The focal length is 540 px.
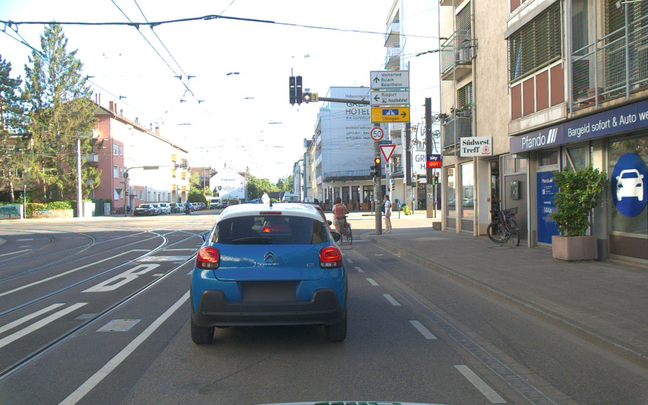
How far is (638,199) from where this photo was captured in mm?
10583

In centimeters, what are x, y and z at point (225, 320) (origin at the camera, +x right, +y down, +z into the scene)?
(-103, 115, 543)

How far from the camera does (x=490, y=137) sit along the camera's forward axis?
692 inches

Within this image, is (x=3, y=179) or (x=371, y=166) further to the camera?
(x=371, y=166)

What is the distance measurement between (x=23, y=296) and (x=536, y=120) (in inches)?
450

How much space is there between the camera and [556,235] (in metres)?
11.9

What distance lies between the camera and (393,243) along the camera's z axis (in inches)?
709

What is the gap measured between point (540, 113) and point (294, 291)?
9646 millimetres

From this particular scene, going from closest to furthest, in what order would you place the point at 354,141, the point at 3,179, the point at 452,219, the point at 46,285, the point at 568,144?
the point at 46,285 < the point at 568,144 < the point at 452,219 < the point at 3,179 < the point at 354,141

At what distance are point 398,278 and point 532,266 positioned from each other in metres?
2.66

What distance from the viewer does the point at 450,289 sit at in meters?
9.38

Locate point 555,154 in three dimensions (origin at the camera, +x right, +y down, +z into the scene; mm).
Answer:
(6165, -1164, 14869)

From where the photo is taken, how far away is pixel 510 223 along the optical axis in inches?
610

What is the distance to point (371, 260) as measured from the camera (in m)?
14.6

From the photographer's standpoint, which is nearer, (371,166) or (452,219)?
(452,219)

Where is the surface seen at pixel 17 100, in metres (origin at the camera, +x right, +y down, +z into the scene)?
(-32.72, -9.85, 57.23)

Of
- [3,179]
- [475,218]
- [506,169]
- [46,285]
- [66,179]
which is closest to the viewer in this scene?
[46,285]

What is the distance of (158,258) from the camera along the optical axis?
48.2 feet

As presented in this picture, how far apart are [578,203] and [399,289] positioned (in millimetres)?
4549

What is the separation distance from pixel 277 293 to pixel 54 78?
62687mm

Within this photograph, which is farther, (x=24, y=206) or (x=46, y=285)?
(x=24, y=206)

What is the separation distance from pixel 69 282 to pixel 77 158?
2184 inches

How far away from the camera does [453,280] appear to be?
34.5ft
